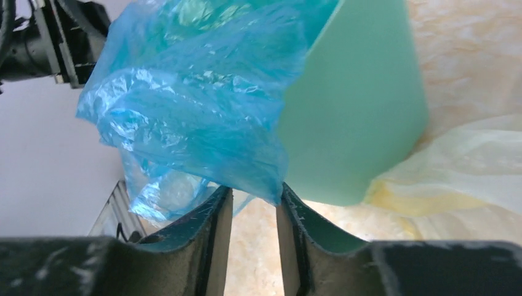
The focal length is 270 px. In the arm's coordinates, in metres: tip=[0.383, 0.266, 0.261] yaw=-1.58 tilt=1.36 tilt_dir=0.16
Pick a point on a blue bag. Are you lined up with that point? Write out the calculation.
Blue bag: at (200, 64)
Spot straight below the gripper: (254, 186)
Offset right in the picture: about 0.006 m, ignoring height (the point only appears left of the landing spot because of the viewpoint)
Offset up in the picture: about 0.047 m
Picture right, in the arm's axes = (cos(yaw), sin(yaw)) = (cos(-1.58), sin(-1.58)) = (-0.009, -1.000)
Picture up, in the arm's axes = (-sin(yaw), cos(yaw)) = (1.000, -0.009)
Move = offset right * picture right + offset up * picture up = 0.006 * (-0.009, -1.000) + 0.047 * (1.000, -0.009) = (0.047, -0.006) m
Target = tip + move = (0.383, 0.266) + (0.047, -0.006) = (0.430, 0.260) m
Distance to move = sqrt(0.047^2 + (-0.006)^2) = 0.047 m
Lined up (within 0.02 m)? 0.047 >= 0.02, so no
